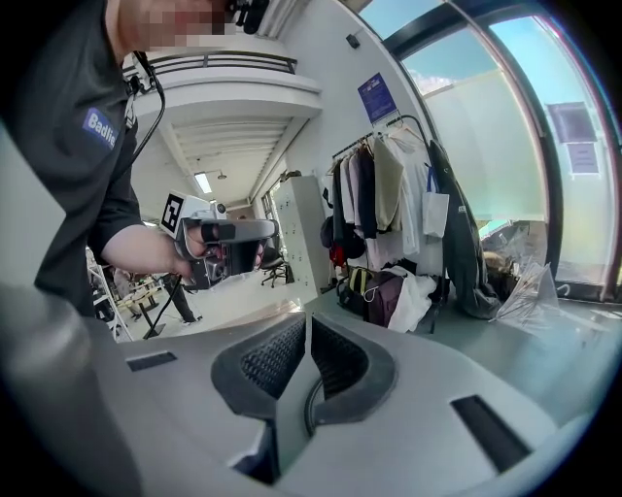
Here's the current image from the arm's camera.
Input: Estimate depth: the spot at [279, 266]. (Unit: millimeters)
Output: ~3181 mm
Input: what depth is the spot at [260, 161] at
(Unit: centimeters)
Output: ~336.3 cm
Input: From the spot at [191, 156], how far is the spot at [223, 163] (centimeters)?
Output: ~77.8 cm
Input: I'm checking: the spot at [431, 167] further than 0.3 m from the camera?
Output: Yep
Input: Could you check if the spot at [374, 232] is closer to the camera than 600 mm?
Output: Nope
